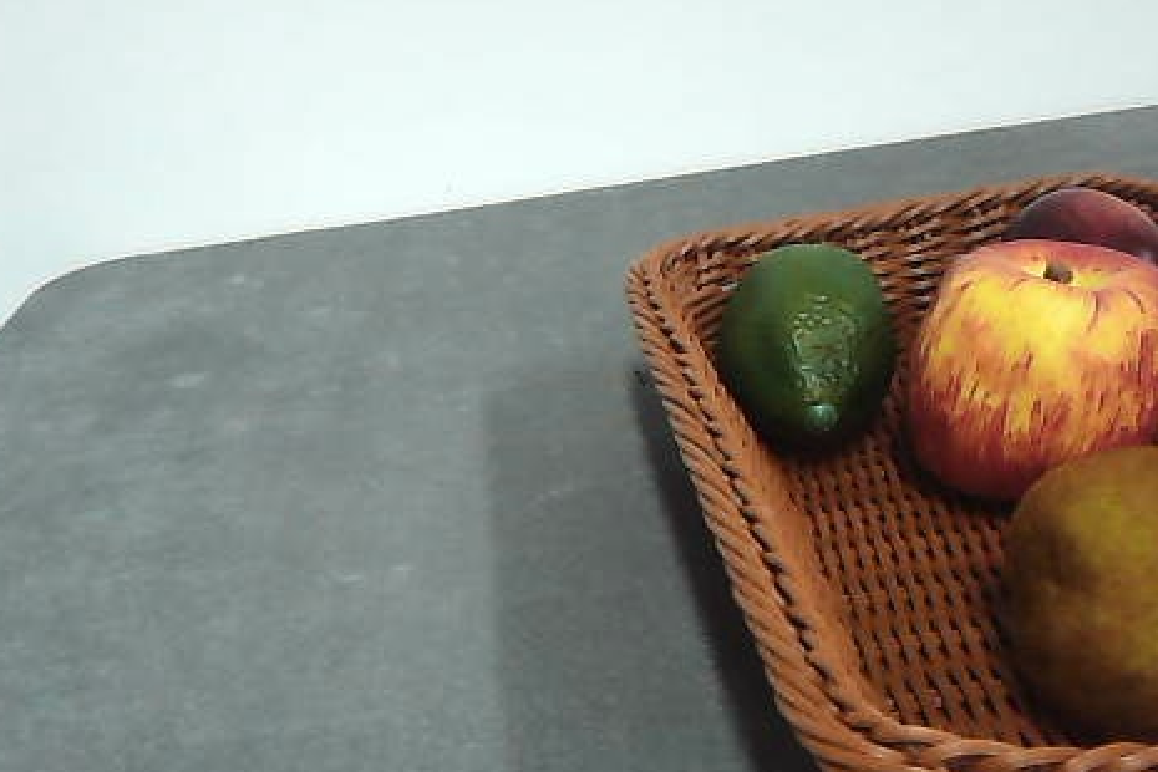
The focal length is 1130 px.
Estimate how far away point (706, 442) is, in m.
0.300
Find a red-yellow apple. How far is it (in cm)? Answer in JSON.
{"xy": [1042, 364], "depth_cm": 29.9}
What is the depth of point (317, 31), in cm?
64.2
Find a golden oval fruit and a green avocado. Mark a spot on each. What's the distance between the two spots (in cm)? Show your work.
Golden oval fruit: at (1129, 588), depth ≈ 23.8 cm
Green avocado: at (810, 337), depth ≈ 35.1 cm
Difference across the image ≈ 8.1 cm
Depth difference = 35.1 - 23.8 = 11.3 cm
Distance = √(difference across the image² + depth difference²) = √(8.1² + 11.3²) = 13.9 cm
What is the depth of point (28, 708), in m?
0.341
